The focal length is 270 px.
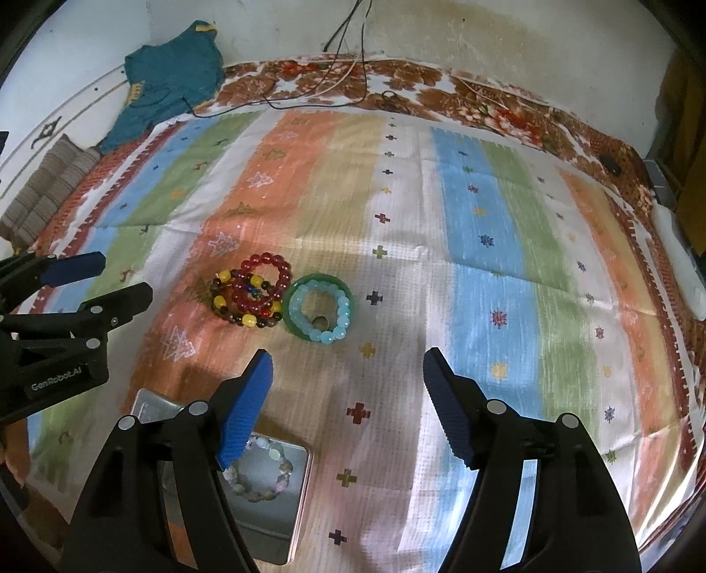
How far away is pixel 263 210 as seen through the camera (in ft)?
1.121

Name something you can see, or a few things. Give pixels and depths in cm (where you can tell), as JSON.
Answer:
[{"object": "metal tin", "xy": [283, 498], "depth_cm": 17.0}, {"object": "green bangle", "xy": [292, 326]}, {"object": "pale blue bead bracelet", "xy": [324, 308]}, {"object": "red bead bracelet", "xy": [263, 281]}, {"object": "pastel bead bracelet", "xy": [264, 471]}]

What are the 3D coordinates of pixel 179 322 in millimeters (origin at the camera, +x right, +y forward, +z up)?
(-184, 247, -37)

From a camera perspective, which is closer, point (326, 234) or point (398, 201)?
point (326, 234)

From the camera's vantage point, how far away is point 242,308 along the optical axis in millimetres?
258

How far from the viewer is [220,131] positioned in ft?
1.551

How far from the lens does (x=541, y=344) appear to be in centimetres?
25.3

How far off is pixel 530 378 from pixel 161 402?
0.352m

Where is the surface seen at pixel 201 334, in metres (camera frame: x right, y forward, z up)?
(-0.155, 0.245, -0.048)

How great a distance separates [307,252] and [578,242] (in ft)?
1.483

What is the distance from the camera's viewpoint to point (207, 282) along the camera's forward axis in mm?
280

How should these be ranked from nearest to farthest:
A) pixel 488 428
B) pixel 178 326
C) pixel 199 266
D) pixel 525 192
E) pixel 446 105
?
pixel 488 428 → pixel 178 326 → pixel 199 266 → pixel 525 192 → pixel 446 105

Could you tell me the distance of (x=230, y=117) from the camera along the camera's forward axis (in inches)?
20.18

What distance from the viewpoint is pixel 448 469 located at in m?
0.184

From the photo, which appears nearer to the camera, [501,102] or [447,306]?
[447,306]

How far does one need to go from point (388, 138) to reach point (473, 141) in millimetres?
205

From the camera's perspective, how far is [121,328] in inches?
9.10

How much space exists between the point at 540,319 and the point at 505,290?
0.059 metres
